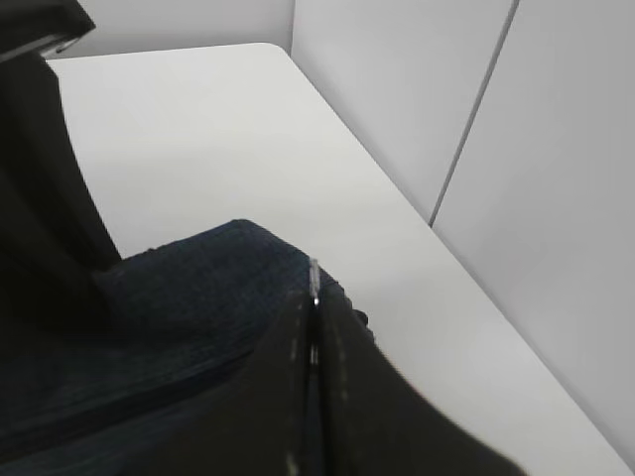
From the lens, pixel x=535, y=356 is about 36.7 cm away.
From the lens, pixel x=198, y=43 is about 70.3 cm away.
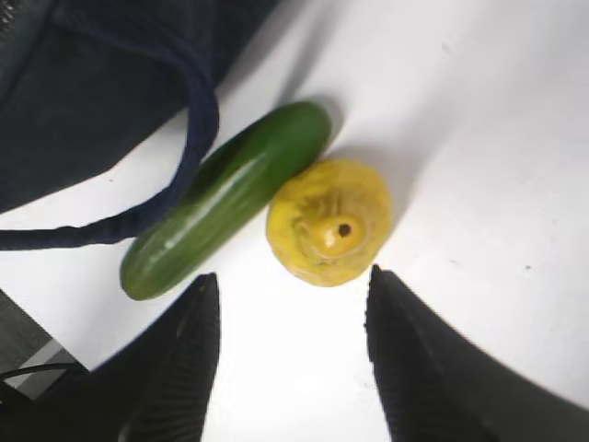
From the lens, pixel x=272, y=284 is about 30.7 cm away.
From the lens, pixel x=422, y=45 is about 26.3 cm away.
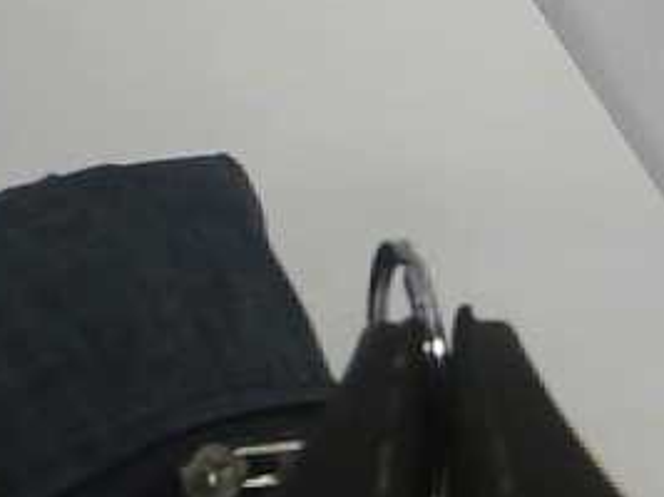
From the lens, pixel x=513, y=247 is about 47.3 cm away.
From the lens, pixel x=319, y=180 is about 46.8 cm away.
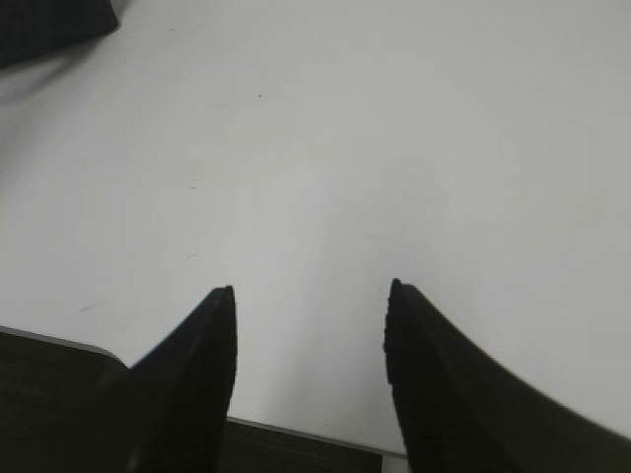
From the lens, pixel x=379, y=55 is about 50.6 cm away.
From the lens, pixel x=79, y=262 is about 35.7 cm away.
